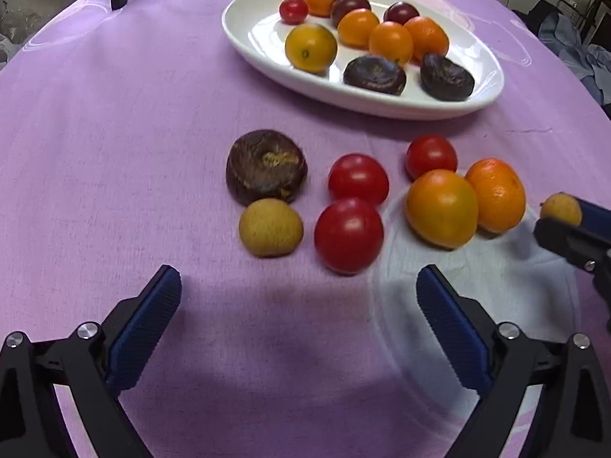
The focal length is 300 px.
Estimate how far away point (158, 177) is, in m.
0.15
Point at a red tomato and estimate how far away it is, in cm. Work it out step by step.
Location: (349, 230)
Edges: (330, 204), (367, 266)
Size in the image = sqrt((367 - 330)^2 + (266 - 204)^2) = 72 px
Real size ≈ 3.0 cm
Distance = focal length * real size / size in the image = 300 * 3.0 / 72 = 12.5 cm
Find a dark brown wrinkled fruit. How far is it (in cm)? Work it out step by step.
Location: (266, 164)
Edges: (226, 169), (306, 163)
Size in the image = sqrt((306 - 226)^2 + (169 - 163)^2) = 80 px
Real size ≈ 3.9 cm
Distance = focal length * real size / size in the image = 300 * 3.9 / 80 = 14.6 cm
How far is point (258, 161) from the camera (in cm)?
14.3
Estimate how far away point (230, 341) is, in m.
0.11
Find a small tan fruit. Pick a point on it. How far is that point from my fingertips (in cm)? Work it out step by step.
Where the fingertips would meet: at (297, 265), depth ≈ 13.1 cm
Small tan fruit: at (271, 230), depth ≈ 12.1 cm
Ahead = object depth - fingertip depth = 12.1 - 13.1 = -1.0 cm
Right of the fingertips ≈ -1.1 cm
Down from the fingertips ≈ -1.7 cm
Distance = sqrt(ahead^2 + right^2 + down^2) = sqrt((-1.0)^2 + (-1.1)^2 + (-1.7)^2) = 2.3 cm
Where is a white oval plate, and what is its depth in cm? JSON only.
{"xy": [252, 24], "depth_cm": 24.4}
